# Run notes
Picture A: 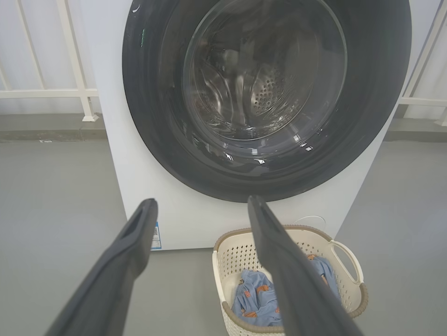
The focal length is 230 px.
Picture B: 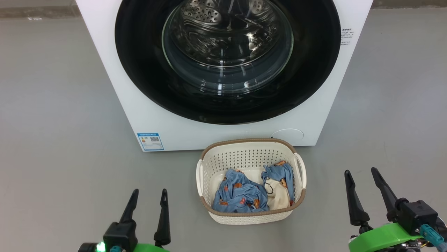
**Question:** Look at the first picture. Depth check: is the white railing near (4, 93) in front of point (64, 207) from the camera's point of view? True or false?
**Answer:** False.

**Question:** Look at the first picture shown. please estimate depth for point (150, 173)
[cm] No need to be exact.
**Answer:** About 47 centimeters.

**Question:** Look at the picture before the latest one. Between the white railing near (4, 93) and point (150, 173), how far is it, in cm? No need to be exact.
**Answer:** About 107 centimeters.

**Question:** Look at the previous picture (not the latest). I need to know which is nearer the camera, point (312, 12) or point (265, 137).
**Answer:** Point (312, 12).

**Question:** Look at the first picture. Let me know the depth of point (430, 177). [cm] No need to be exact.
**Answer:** About 106 centimeters.

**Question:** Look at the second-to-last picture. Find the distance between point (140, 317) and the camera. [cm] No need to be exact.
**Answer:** About 49 centimeters.

